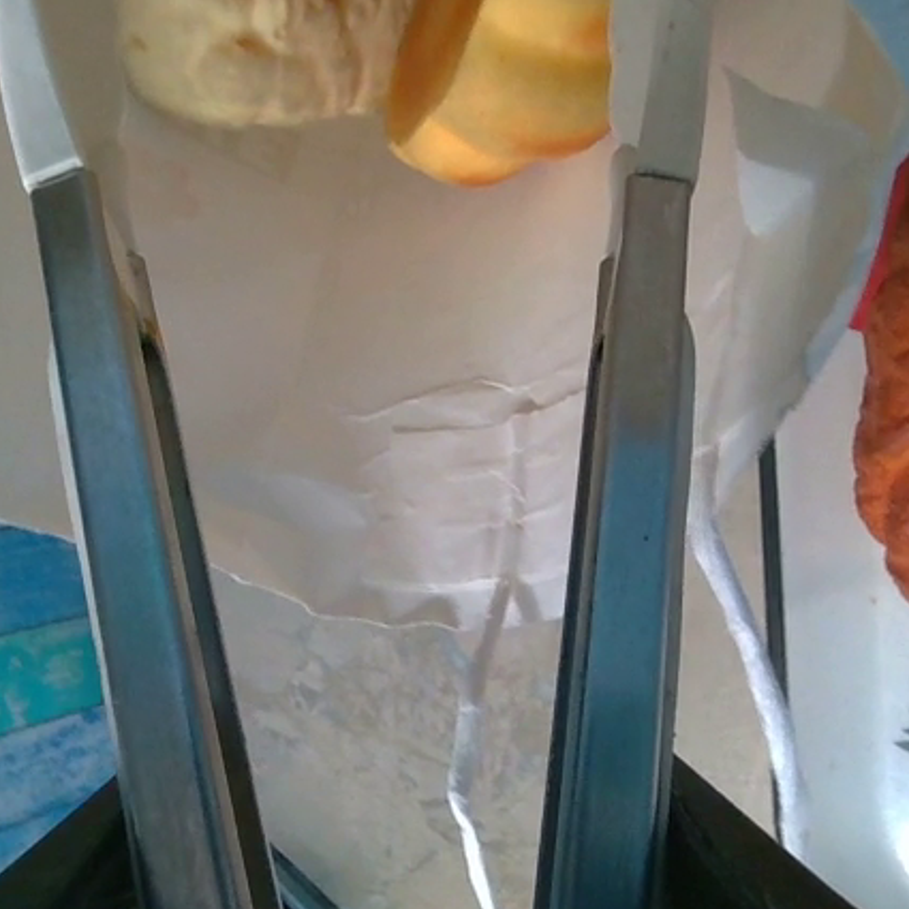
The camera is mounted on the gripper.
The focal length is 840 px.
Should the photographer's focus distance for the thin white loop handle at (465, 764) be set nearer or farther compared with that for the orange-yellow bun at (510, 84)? farther
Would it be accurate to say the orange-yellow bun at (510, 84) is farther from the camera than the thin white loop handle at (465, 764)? no
